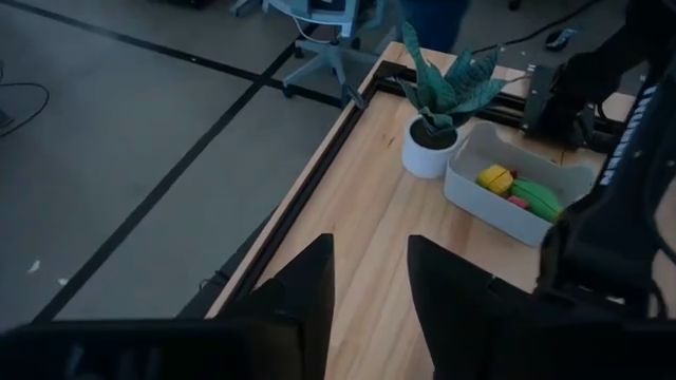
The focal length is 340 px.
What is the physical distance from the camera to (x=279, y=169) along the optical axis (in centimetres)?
180.5

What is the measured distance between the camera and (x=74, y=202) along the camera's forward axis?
1728 mm

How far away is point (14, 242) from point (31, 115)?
974mm

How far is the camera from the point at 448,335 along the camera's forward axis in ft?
0.252

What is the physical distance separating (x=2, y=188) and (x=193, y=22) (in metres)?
1.724

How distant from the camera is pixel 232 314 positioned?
0.200ft

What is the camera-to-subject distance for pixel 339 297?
0.514 m

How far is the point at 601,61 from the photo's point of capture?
52.6 centimetres

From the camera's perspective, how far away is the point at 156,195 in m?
1.737

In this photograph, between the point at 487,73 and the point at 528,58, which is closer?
the point at 487,73

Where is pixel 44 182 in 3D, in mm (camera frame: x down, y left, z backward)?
(-62, 1580, -1805)

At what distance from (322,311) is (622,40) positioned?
563 millimetres

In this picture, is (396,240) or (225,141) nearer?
(396,240)

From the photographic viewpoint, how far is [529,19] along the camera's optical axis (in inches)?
100.69

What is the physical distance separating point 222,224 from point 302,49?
4.642ft

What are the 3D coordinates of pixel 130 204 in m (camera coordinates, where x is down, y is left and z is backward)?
(0.053, 1.060, -1.711)

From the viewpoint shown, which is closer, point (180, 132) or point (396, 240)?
point (396, 240)

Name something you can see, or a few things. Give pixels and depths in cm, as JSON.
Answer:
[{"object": "tupperware", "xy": [471, 195], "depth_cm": 54.3}, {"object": "white pot", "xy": [426, 159], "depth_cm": 59.4}]
